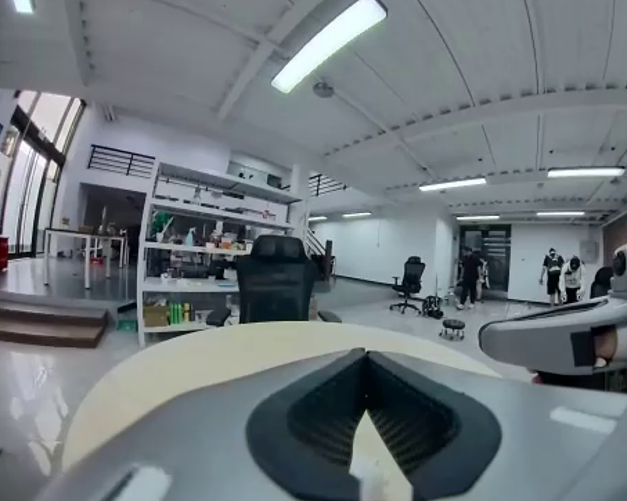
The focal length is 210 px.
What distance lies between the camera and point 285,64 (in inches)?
54.65

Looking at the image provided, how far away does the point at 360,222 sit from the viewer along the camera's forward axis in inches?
232.67

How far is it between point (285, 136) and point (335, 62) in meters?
1.69

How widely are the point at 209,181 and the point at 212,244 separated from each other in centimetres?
79.5

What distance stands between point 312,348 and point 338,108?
2.71 meters

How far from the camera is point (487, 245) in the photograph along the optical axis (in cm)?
445.6

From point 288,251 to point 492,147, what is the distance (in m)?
3.27

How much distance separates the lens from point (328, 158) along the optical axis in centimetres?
364.5

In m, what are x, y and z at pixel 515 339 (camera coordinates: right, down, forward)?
(0.117, 0.056, 0.081)

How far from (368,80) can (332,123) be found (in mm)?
967

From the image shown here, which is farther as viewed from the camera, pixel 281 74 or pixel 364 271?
pixel 364 271

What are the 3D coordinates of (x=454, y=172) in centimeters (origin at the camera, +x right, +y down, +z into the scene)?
(266.7, -156.1, 327.6)

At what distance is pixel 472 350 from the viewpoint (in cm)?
198.4

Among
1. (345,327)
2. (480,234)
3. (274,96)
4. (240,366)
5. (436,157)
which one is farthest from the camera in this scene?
(480,234)

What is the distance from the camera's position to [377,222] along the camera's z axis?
18.351 feet

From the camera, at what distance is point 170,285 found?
2.09 metres

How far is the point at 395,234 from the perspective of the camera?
522.9 centimetres

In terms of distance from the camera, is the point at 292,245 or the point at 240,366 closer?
the point at 240,366

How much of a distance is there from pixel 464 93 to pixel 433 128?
1.847ft

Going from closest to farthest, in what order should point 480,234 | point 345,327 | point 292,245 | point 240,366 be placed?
point 240,366
point 345,327
point 292,245
point 480,234

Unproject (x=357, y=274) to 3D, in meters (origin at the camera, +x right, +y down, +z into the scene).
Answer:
(1.298, 0.728, 6.060)

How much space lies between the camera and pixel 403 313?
148.62 inches

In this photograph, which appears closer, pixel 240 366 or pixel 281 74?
pixel 240 366
